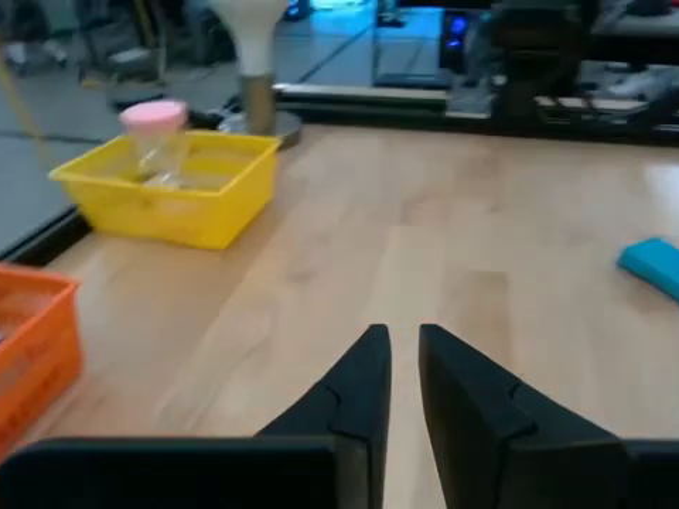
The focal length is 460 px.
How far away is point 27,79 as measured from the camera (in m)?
3.92

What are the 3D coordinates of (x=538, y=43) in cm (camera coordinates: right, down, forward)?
(21.7, -23.1, 49.0)

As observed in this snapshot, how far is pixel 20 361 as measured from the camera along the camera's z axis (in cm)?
22.4

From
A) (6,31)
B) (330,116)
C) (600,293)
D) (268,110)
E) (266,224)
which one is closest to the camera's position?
(600,293)

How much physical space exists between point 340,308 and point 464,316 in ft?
0.27

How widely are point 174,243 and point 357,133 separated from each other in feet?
0.93

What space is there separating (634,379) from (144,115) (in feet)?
1.19

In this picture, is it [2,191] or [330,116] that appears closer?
[330,116]

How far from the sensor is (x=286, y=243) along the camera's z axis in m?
0.37

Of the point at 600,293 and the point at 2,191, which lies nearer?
the point at 600,293

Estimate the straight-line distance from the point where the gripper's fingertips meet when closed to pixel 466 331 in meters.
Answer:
0.19

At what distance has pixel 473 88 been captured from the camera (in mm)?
624

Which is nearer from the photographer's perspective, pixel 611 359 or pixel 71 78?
pixel 611 359

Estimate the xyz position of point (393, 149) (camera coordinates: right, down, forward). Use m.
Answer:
(0.063, -0.120, 0.523)

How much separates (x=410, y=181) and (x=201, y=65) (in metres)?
3.91

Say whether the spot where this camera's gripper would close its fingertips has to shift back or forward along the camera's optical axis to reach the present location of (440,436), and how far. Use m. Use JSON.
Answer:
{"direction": "back", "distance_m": 0.022}

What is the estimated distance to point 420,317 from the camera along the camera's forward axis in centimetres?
29.5

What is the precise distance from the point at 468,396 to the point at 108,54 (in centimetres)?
454.8

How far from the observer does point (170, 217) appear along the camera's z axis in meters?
0.35

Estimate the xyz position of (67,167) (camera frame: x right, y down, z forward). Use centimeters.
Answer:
(-21.7, -6.9, 37.4)

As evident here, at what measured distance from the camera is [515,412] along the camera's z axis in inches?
2.49

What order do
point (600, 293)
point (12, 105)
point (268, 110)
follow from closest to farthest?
1. point (600, 293)
2. point (268, 110)
3. point (12, 105)

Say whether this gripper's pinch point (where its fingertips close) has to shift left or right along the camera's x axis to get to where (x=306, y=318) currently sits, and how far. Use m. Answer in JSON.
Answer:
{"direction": "left", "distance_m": 0.036}

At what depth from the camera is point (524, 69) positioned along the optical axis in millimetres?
515

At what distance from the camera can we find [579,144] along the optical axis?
1.691ft

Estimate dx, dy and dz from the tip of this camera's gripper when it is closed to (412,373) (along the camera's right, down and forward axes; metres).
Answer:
(0.027, 0.048, 0.149)

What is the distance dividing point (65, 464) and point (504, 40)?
1.855ft
